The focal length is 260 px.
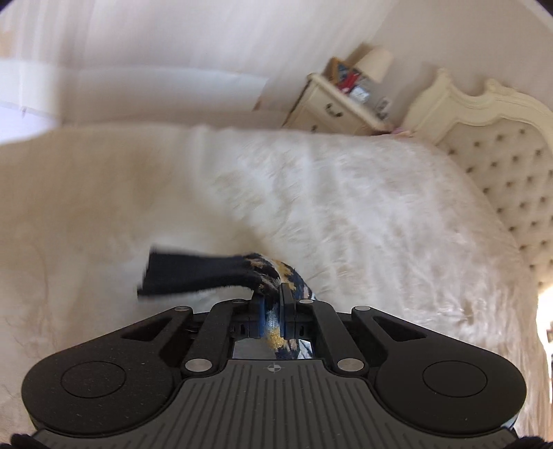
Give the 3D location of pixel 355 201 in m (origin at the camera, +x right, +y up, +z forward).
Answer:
(0.138, 0.050, 0.417)

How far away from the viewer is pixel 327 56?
1.273m

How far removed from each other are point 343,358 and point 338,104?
149.3cm

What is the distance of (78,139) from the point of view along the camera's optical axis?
193 mm

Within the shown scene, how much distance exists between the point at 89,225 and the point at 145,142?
11.8 centimetres

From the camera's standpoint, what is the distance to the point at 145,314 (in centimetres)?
16.0

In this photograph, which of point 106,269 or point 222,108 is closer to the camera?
point 106,269

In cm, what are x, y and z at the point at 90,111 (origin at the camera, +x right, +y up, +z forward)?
(-64.4, 42.3, 66.2)

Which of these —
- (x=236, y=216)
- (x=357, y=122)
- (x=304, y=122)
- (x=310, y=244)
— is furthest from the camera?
(x=304, y=122)

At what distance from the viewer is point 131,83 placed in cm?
70.8

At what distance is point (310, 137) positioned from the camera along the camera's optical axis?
0.466 meters

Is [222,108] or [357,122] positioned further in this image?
[357,122]

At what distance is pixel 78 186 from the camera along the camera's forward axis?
6.77 inches

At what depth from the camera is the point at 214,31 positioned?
0.770 m

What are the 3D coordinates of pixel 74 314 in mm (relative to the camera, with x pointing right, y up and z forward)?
(-133, -56, 128)

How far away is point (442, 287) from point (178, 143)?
1.765ft

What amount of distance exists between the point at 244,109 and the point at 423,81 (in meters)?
1.144

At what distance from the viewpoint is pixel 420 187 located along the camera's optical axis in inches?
27.06

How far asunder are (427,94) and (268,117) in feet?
3.251

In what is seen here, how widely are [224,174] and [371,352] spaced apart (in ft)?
0.816

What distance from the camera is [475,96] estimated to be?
1.018 m

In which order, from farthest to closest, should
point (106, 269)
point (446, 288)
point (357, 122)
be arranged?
point (357, 122), point (446, 288), point (106, 269)

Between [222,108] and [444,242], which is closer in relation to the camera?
[444,242]
